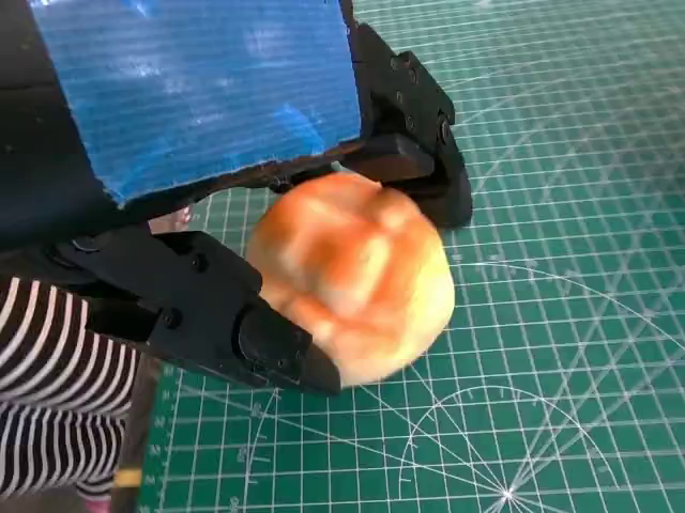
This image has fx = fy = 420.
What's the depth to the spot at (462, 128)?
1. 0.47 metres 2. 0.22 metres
2.

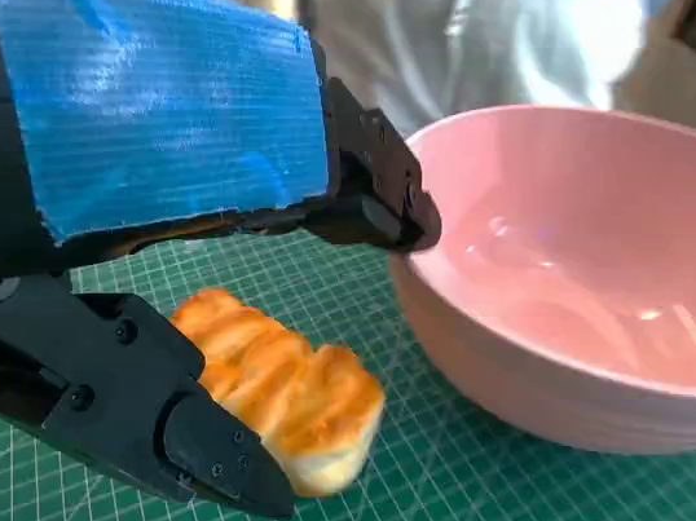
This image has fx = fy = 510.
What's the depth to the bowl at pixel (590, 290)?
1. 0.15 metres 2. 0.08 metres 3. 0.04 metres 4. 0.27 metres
4.

